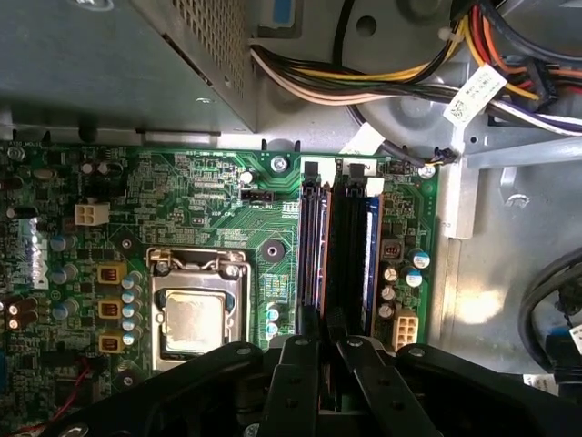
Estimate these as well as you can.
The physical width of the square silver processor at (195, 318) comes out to 1.2 inches.
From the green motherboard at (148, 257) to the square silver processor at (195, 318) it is 1.5 inches.
